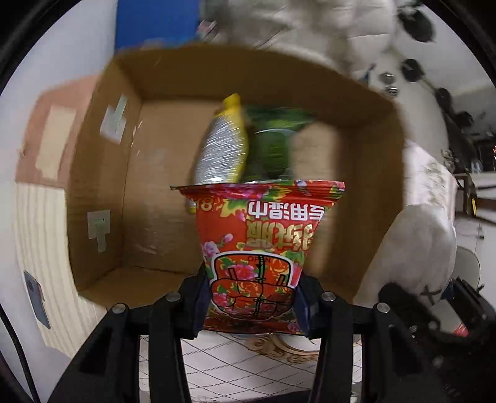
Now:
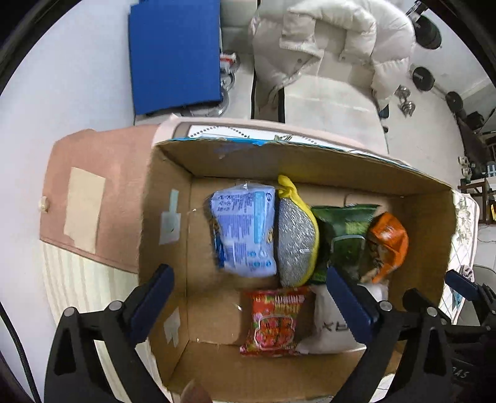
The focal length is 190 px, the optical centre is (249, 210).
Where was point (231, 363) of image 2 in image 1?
[154, 283]
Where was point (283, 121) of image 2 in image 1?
hidden
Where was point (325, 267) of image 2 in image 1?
[255, 174]
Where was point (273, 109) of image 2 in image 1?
hidden
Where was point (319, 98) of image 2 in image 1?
hidden
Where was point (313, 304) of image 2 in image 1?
hidden
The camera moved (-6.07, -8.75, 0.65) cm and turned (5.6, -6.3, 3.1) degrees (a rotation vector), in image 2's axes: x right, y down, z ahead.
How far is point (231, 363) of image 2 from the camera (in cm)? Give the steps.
In image 1: (154, 283)
Lens distortion: too large to triangulate
Depth by eye ~ 18.3 cm
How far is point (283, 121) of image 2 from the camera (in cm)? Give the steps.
In image 1: hidden, so can't triangulate
Depth by eye ~ 54.2 cm
